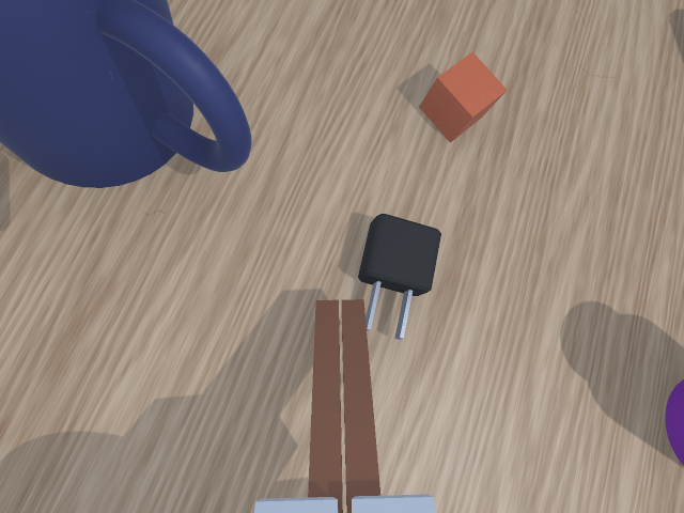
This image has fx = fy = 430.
Input: Relative to the camera, is the mug at 110,92 farther off than the plug at 399,262? (yes/no)
Output: No.
Input: Relative to the camera, is the cube at 462,96 farther off than the surface at 134,120? (yes/no)
Output: Yes.
Input: Relative to the camera, is the surface at 356,176 farther off than the surface at 665,158? (yes/no)
Output: No.
Input: the depth at the surface at 386,121?
Output: 7.5 in.
Input: I need to know: is the surface at 671,444 over 4 in from the camera? (yes/no)
Output: Yes.
Input: How far off is the surface at 355,57 from whoever took this picture?
Output: 7.7 in.
Input: How far is the surface at 574,282 from where the picture was taken?
Output: 7.4 in.
Input: Measure the cube at 462,96 to the mug at 110,92, straight line.
Output: 5.0 in.
